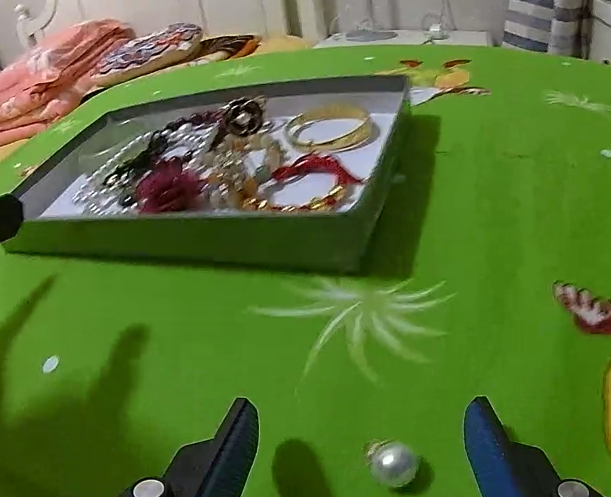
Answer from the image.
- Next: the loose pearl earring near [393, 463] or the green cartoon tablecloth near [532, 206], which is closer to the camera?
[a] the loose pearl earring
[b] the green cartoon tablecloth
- a
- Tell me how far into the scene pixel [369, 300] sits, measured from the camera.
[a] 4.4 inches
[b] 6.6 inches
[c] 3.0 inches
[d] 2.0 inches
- b
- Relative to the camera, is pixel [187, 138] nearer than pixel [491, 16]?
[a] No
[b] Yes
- b
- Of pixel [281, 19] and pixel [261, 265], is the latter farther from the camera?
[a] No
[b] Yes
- a
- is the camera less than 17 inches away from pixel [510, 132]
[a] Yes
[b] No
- a
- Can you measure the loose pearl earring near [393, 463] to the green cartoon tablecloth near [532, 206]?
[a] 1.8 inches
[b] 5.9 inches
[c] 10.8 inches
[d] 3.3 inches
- b
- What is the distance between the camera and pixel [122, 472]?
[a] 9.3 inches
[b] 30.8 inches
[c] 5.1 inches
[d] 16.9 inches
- c
